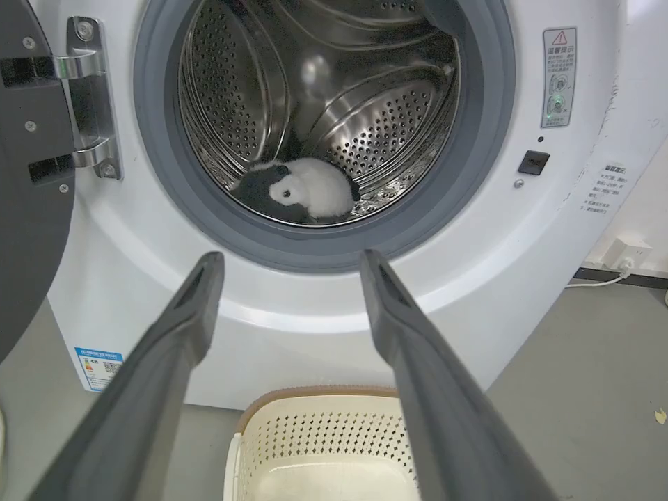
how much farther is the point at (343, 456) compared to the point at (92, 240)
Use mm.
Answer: Something like 150 millimeters.
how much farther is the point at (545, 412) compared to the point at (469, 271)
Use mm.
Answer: Something like 291 millimeters.
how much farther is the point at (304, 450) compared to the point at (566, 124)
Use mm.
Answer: Something like 165 millimeters.
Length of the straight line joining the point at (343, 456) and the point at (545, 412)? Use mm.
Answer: Just about 456 millimeters.
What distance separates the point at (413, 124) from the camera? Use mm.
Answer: That's 752 millimeters.
